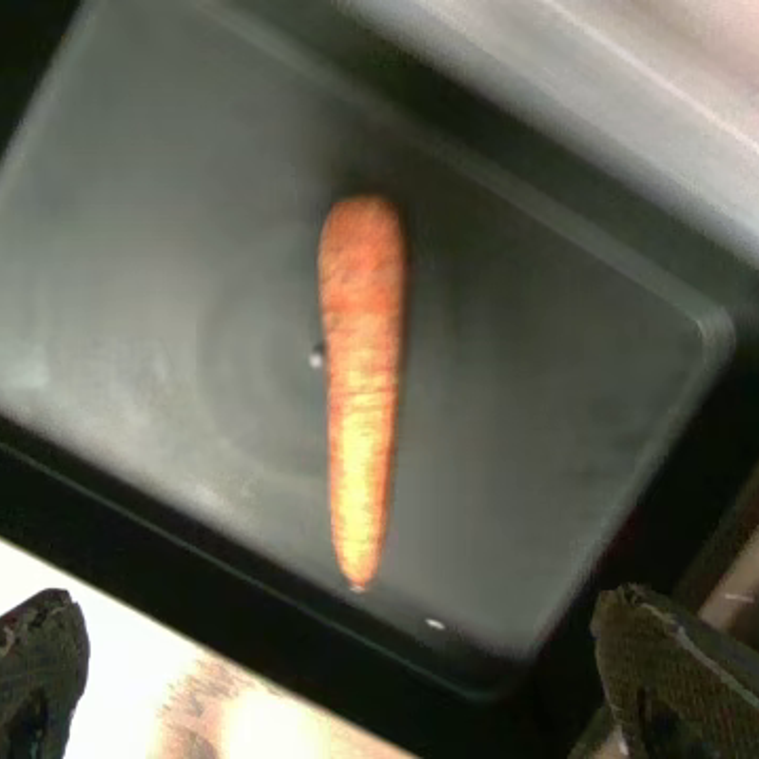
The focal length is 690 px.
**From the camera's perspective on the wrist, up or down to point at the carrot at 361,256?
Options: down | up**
up

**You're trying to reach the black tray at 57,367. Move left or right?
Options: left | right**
left

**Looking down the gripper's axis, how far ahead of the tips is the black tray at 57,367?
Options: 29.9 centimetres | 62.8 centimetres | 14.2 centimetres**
14.2 centimetres

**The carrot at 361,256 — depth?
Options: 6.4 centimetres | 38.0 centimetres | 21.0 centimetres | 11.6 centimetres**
21.0 centimetres

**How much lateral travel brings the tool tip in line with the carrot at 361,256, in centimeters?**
right by 0.8 centimetres

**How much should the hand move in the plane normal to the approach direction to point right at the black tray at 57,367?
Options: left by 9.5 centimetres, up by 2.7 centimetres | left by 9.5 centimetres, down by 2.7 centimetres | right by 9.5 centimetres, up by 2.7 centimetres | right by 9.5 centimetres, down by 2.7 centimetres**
left by 9.5 centimetres, down by 2.7 centimetres

